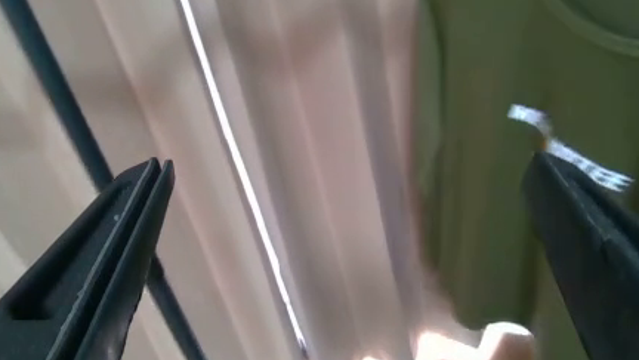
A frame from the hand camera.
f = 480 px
between pixel (296, 332) and pixel (314, 134) which is further from camera
Answer:
pixel (296, 332)
Is pixel (164, 134) farther from the camera than pixel (308, 335)? (yes/no)
Answer:
No
depth of pixel (398, 172)
Give it in cm.
Answer:
73.9
